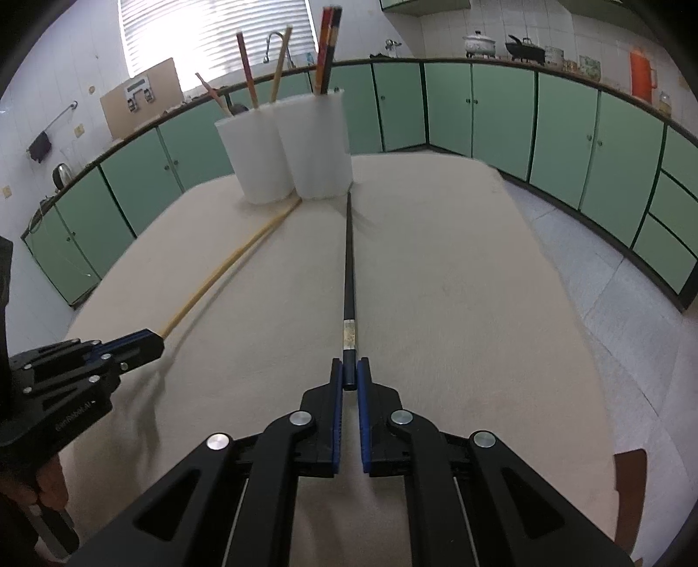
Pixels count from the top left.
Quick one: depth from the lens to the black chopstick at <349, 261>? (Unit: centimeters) approx. 19.9 cm
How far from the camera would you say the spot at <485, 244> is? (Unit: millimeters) approx. 200 mm
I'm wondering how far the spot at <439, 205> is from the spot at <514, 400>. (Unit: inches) approx. 8.0 in
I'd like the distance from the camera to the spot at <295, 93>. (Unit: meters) approx. 1.217 m
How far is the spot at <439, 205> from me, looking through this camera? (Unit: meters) approx. 0.252 m
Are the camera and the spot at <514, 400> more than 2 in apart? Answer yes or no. yes
